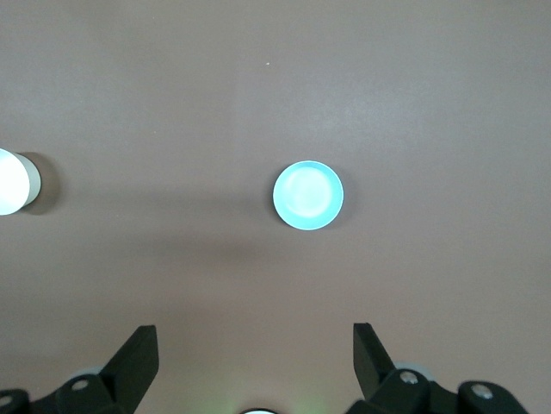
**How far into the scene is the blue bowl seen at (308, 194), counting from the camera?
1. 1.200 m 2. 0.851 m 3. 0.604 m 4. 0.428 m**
3.

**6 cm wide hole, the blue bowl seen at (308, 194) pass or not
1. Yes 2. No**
2.

